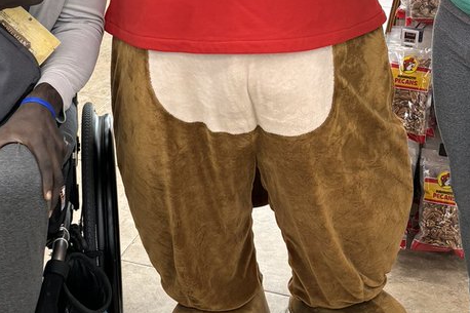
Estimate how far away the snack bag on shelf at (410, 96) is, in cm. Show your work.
Opposite edges: (408, 45), (417, 142)
True size: about 25.6 cm
Size in the image = sqrt((417 - 408)^2 + (142 - 45)^2) = 97 px
Focal length: about 950 px
Distance = focal length * true size / size in the image = 950 * 25.6 / 97 = 250.7 cm
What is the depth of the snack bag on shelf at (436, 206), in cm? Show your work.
Opposite edges: (433, 147), (423, 251)
True size: about 27.9 cm
Size in the image = sqrt((433 - 423)^2 + (251 - 147)^2) = 104 px
Distance = focal length * true size / size in the image = 950 * 27.9 / 104 = 254.9 cm
